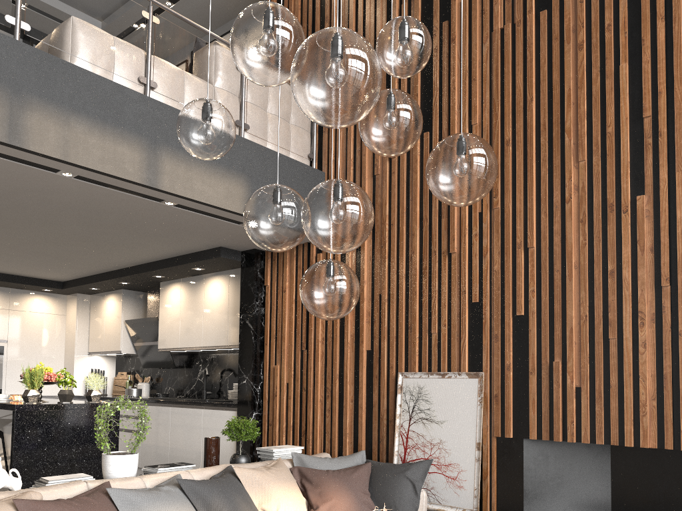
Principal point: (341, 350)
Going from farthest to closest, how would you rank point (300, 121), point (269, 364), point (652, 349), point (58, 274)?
point (58, 274) → point (269, 364) → point (300, 121) → point (652, 349)

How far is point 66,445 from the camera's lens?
497cm

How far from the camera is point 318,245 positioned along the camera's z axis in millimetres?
1878

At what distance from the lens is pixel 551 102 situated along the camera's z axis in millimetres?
3935

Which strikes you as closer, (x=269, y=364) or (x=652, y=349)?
(x=652, y=349)

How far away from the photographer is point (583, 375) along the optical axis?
3687 millimetres

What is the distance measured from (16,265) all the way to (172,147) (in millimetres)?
3627

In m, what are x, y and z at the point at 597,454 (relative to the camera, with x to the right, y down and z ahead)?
(1.76, 0.71, 3.99)

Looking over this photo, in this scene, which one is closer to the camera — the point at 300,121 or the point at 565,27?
the point at 565,27

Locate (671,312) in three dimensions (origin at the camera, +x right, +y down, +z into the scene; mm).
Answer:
(1924, -221, 3399)

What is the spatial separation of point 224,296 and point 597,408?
3.92 metres

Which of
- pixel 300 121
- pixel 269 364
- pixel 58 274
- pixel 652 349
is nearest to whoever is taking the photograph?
pixel 652 349

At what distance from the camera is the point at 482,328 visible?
4.17 metres

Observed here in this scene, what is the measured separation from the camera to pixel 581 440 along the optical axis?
3.69m

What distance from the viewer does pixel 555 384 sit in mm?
3777

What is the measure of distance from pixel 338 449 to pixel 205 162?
99.5 inches

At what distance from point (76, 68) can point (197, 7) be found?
4.07 metres

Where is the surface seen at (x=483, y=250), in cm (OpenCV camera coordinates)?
(102, -72, 418)

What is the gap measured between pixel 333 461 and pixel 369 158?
8.36 ft

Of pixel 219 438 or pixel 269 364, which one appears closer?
pixel 219 438

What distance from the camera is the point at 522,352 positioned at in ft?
13.0

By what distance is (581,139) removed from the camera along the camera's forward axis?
148 inches

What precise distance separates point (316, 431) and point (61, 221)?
2.74m
